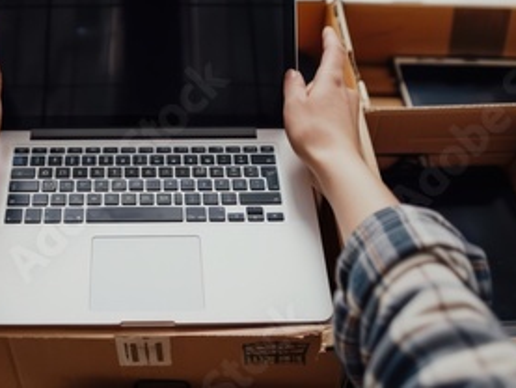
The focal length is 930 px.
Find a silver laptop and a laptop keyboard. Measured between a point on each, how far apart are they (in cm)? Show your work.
Silver laptop: at (142, 127), depth: about 97.4 cm
Laptop keyboard: at (142, 185), depth: about 93.5 cm
Offset in the image plane: about 5.8 cm
Depth offset = 97.4 - 93.5 = 3.9 cm
Distance = sqrt(offset in the image plane^2 + depth offset^2) = sqrt(5.8^2 + 3.9^2) = 7.0 cm
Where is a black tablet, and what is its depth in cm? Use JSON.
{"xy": [498, 239], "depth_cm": 102.0}
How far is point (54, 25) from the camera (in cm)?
95.6
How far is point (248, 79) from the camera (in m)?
0.958
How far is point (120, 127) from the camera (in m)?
0.972
